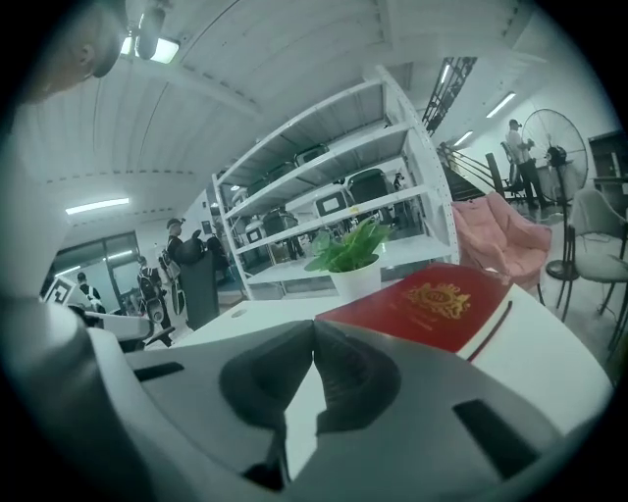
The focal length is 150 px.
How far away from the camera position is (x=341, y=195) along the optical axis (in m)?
1.076

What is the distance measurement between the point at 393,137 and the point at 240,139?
2267 mm

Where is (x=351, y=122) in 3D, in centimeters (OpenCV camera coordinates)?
(36.4, -119.4, 111.2)

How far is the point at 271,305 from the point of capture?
44.5 centimetres

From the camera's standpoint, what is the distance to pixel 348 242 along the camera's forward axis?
0.894ft

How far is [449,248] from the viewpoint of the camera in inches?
28.74

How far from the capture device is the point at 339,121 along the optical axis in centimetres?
106.5

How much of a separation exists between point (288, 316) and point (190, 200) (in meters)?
4.226

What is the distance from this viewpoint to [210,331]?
356 mm

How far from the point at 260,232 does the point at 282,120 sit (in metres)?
1.705

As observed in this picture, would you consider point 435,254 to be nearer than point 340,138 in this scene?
Yes

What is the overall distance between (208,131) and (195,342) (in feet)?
8.543

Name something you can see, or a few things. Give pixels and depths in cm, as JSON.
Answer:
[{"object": "small white pot", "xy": [354, 283], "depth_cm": 25.6}, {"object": "book", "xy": [432, 304], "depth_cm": 15.4}]

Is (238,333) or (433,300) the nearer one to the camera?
(433,300)

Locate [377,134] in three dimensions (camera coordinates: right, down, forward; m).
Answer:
(0.404, -0.719, 0.749)

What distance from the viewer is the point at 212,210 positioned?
441.4 cm

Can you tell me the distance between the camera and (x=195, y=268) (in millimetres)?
745
